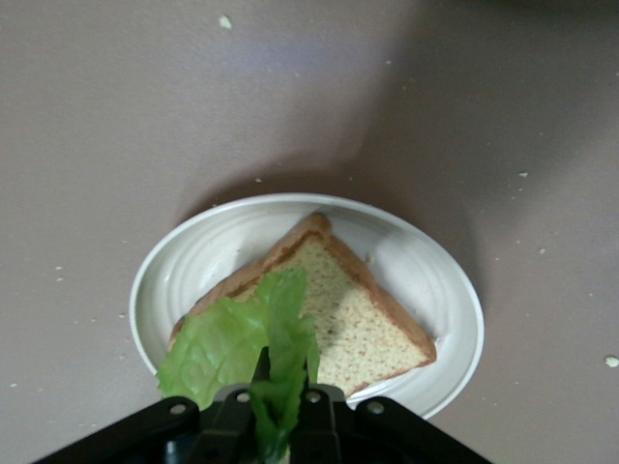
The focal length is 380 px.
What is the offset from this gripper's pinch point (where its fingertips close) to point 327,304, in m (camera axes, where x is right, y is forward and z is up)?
(0.019, 0.041, 0.021)

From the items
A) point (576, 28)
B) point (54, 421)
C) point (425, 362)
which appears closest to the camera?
point (576, 28)

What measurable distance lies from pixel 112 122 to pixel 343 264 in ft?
0.44

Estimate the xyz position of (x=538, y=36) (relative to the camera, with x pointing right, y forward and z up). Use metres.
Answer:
(0.090, 0.147, 0.078)

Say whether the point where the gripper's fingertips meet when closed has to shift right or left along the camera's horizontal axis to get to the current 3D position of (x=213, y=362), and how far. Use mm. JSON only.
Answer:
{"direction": "left", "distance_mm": 28}

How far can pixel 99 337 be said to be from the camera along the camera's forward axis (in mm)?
269

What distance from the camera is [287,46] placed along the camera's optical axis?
15.8 centimetres

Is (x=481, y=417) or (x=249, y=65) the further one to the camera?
(x=481, y=417)

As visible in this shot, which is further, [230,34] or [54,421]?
[54,421]

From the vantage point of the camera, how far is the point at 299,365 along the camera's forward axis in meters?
0.14

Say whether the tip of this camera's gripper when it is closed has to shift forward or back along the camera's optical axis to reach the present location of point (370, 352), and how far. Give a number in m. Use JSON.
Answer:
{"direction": "forward", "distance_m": 0.059}

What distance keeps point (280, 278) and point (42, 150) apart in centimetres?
15.0

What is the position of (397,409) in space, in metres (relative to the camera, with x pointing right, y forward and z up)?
(0.026, 0.111, -0.052)

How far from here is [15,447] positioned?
0.37 metres

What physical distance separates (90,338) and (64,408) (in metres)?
0.11

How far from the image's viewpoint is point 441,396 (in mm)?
232

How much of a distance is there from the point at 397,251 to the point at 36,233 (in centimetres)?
21.3

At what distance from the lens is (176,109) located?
17.6 centimetres

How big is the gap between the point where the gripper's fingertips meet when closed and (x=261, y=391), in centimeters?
4.4

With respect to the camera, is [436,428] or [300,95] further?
[300,95]

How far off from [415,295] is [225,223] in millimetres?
113

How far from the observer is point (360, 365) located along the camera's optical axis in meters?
0.23

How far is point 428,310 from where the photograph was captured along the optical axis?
219mm

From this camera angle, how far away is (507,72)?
0.15 metres

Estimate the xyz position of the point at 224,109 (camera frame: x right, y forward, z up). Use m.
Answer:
(-0.041, 0.174, 0.058)

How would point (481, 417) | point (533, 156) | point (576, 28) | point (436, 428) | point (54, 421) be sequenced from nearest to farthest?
point (436, 428), point (576, 28), point (533, 156), point (481, 417), point (54, 421)

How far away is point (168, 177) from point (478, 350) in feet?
0.63
